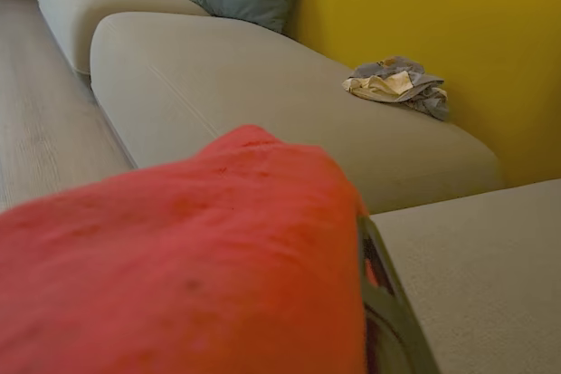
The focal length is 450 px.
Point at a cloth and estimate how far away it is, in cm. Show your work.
Location: (391, 81)
Edges: (356, 69), (446, 95)
Span in pixels = sqrt((446 - 356)**2 + (95 - 69)**2) = 94 px
Real span ~ 18.3 cm
Distance = focal length * real span / span in pixels = 450 * 18.3 / 94 = 87.6 cm
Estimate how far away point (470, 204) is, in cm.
58.5
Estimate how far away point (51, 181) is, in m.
1.044
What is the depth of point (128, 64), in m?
0.993
